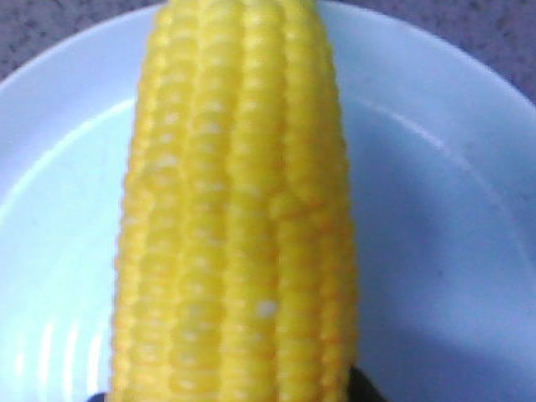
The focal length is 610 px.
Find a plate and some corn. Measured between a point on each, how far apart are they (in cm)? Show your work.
Plate: at (491, 236), depth ≈ 14.5 cm
Corn: at (235, 317), depth ≈ 9.1 cm
Gap in the image plane ≈ 6.3 cm
Depth gap = 14.5 − 9.1 = 5.4 cm
Distance = √(gap in the image plane² + depth gap²) = √(6.3² + 5.4²) = 8.3 cm
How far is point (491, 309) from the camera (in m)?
0.14
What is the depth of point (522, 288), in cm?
14.2
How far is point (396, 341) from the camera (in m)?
0.15
